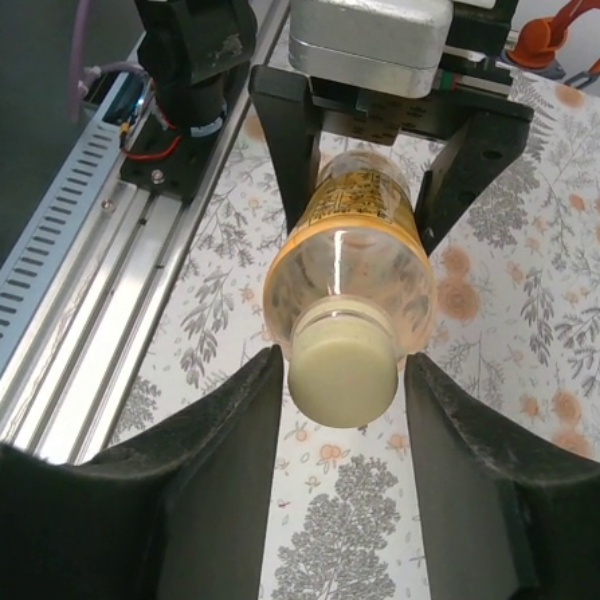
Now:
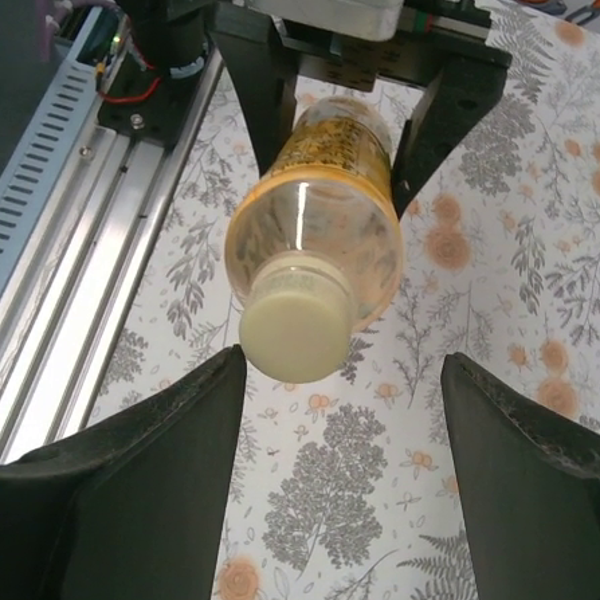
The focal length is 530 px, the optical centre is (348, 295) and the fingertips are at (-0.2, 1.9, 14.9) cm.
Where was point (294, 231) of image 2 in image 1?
[330, 277]
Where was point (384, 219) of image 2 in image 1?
[415, 264]
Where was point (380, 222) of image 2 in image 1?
[405, 268]
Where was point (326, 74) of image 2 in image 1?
[350, 129]
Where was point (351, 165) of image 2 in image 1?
[384, 214]
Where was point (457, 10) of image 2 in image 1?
[479, 69]
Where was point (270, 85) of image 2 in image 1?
[302, 140]
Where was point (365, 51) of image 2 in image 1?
[392, 108]
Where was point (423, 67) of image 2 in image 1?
[445, 122]
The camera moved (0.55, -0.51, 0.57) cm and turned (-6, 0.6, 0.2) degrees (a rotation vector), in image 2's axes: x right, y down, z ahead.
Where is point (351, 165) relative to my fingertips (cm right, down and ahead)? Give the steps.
Same point in image 1: (384, 214)
Lens distortion: too large to triangulate
Estimated depth ≈ 17.8 cm
Right of the camera = (x - centre x) · depth / focal length = (351 - 348) · 17.8 / 530 = 0.1 cm
Down from the camera = (y - centre y) · depth / focal length = (165 - 295) · 17.8 / 530 = -4.4 cm
From the fingertips = (right, down, depth) - fingertips = (0.1, -4.4, 17.8) - (-0.2, 1.9, 14.9) = (0.3, -6.3, 2.9) cm
Would closing now pinch that exact spot? no
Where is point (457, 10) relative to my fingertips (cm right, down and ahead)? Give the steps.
Same point in image 1: (479, 69)
Lens distortion: too large to triangulate
Estimated depth ≈ 18.1 cm
Right of the camera ≈ 3.7 cm
Down from the camera ≈ -9.9 cm
From the fingertips = (right, down, depth) - fingertips = (3.7, -9.9, 18.1) - (-0.2, 1.9, 14.9) = (3.9, -11.8, 3.2) cm
Would closing now pinch that exact spot? no
